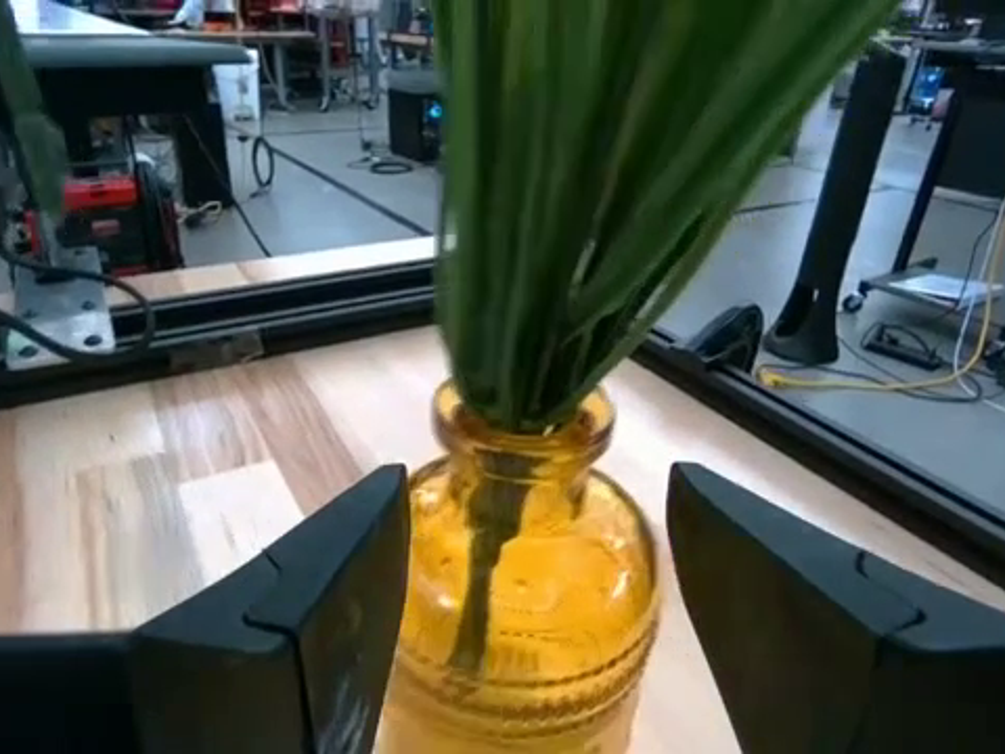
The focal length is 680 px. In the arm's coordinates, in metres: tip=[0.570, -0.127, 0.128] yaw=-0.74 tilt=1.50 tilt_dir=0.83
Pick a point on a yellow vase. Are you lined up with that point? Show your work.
Yellow vase: at (528, 566)
Spot straight below the gripper: (541, 494)
Offset right in the picture ≈ -0.002 m
Offset up in the picture ≈ -0.002 m
Picture right, in the arm's axes = (cos(yaw), sin(yaw)) = (cos(-0.74), sin(-0.74)) = (0.738, -0.674)
Picture up, in the arm's axes = (-sin(yaw), cos(yaw)) = (0.674, 0.738)
Move = offset right × picture right + offset up × picture up = -0.002 × (0.738, -0.674) + (-0.002) × (0.674, 0.738) = (-0.003, 0.000) m
Goal = tip + move = (0.570, -0.127) + (-0.003, 0.000) = (0.567, -0.127) m
Length of the move = √((-0.003)² + 0.000²) = 0.003 m
Lined up (within 0.02 m)? 0.003 < 0.02, so yes
